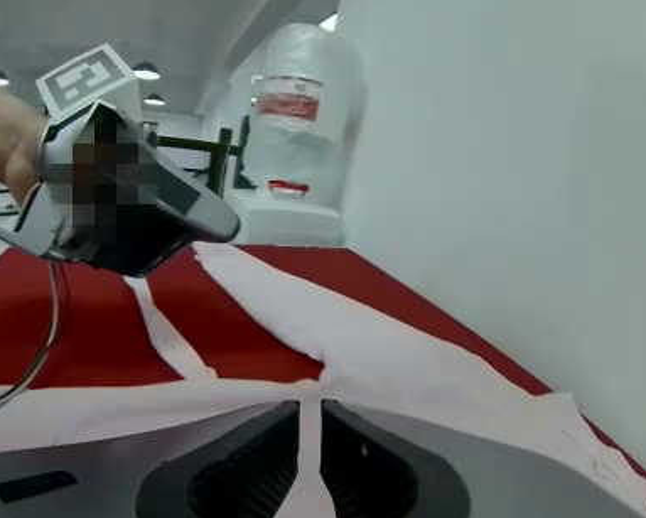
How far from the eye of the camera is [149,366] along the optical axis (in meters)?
0.191

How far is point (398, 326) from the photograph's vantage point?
0.351m

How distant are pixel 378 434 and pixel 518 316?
1.339 ft

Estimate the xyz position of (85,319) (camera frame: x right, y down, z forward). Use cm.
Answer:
(-26.7, 6.5, 21.3)

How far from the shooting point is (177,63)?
3111 mm

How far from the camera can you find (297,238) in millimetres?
642

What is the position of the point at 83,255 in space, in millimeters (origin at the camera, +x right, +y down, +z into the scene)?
(-175, -6, 143)

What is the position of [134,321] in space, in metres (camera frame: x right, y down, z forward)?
(-0.212, 0.068, 0.237)

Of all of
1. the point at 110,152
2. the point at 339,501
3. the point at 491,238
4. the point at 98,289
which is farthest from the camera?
the point at 491,238

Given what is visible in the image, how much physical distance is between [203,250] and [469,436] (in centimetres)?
48.2

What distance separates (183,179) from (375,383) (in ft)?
0.781

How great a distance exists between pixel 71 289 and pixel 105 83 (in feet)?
0.911

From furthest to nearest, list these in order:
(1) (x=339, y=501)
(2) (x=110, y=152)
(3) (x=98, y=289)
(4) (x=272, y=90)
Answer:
(4) (x=272, y=90) > (3) (x=98, y=289) > (2) (x=110, y=152) > (1) (x=339, y=501)

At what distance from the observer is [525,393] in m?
0.252

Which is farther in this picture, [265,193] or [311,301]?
[265,193]

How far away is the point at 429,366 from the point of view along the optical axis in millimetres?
271

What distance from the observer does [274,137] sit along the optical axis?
0.588m

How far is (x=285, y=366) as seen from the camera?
24.2 cm

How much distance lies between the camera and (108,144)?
0.402 feet

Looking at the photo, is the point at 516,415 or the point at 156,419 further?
the point at 516,415

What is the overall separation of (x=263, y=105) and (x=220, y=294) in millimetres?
503

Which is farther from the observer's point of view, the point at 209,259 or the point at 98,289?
the point at 209,259

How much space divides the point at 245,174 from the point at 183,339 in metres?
0.566
